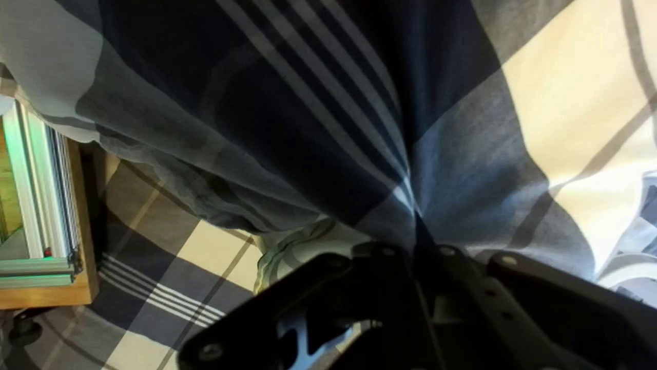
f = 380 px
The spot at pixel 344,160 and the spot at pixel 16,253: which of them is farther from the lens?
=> The spot at pixel 16,253.
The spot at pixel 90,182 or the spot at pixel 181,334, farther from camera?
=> The spot at pixel 181,334.
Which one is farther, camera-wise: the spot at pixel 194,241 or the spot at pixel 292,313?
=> The spot at pixel 194,241.
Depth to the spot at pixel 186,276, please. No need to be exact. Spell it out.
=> Fifty-eight centimetres.
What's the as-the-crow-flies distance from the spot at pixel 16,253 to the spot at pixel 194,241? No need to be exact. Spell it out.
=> Twenty-three centimetres.
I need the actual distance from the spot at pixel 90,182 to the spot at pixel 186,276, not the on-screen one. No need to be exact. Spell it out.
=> Nineteen centimetres.
